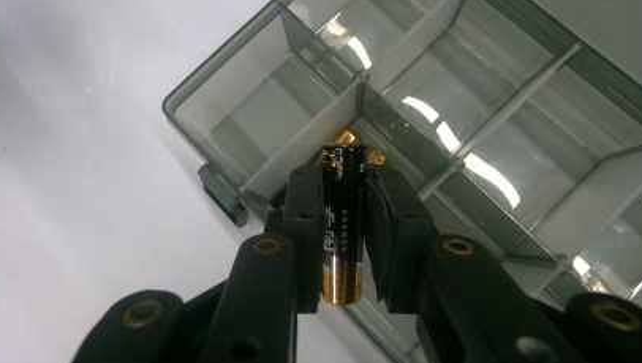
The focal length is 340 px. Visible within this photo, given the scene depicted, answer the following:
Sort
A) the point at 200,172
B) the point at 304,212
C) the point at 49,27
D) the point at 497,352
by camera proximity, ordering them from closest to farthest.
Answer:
the point at 497,352
the point at 304,212
the point at 200,172
the point at 49,27

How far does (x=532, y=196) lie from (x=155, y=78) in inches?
7.78

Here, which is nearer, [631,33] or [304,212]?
[304,212]

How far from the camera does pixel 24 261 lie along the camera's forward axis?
17.4 cm

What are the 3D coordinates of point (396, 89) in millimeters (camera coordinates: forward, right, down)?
(171, 37, -46)

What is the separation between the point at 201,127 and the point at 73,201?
8.1 cm

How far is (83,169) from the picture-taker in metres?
0.178

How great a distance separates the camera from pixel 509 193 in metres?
0.160

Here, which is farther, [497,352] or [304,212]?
[304,212]

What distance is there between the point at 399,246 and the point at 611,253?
5.38 inches

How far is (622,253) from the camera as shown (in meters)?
0.152

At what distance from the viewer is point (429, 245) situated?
0.072 metres

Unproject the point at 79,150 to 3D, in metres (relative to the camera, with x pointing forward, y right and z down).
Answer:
(0.180, -0.129, -0.016)

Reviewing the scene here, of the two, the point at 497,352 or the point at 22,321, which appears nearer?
the point at 497,352

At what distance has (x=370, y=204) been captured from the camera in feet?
0.301

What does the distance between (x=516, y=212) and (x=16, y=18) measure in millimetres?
288

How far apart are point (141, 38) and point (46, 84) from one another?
0.059 meters

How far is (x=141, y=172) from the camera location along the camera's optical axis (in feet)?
0.577

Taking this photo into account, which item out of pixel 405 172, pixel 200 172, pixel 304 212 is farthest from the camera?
pixel 405 172

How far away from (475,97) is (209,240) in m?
0.147

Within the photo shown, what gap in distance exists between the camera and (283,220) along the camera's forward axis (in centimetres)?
7.5

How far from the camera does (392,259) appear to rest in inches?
3.03

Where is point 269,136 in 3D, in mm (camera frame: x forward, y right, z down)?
(173, -26, -23)
